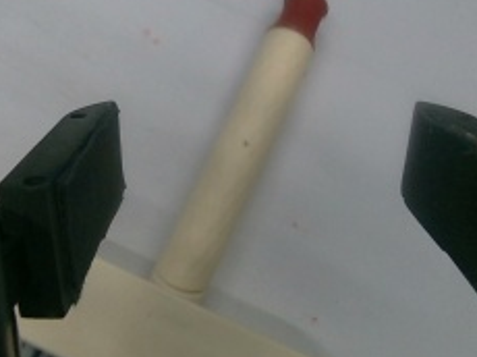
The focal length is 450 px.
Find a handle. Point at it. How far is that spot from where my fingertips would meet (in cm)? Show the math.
Where the fingertips would meet: at (263, 144), depth: about 11.2 cm
Handle: at (189, 258), depth: about 16.8 cm
Ahead = object depth - fingertip depth = 16.8 - 11.2 = 5.6 cm
Right of the fingertips: about -2.3 cm
Down from the fingertips: about 4.6 cm
Straight-line distance = sqrt(ahead^2 + right^2 + down^2) = sqrt(5.6^2 + (-2.3)^2 + 4.6^2) = 7.6 cm
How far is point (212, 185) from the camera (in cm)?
17.9
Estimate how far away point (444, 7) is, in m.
0.246
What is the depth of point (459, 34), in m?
0.241
